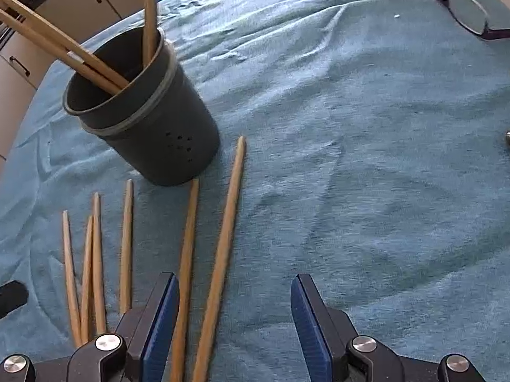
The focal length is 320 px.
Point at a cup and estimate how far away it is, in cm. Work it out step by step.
Location: (159, 122)
Endpoints: (111, 147), (185, 75)
Span in pixels = sqrt((185 - 111)^2 + (147 - 75)^2) = 103 px
True span: about 6.8 cm
Distance = focal length * true span / span in pixels = 320 * 6.8 / 103 = 21.1 cm
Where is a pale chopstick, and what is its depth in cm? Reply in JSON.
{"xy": [226, 236], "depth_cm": 20.9}
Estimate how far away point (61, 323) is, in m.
0.231
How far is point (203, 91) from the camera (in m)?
0.293
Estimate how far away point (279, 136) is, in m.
0.236
